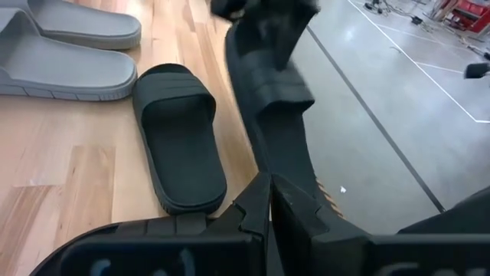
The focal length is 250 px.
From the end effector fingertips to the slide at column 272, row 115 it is 16.9 cm.
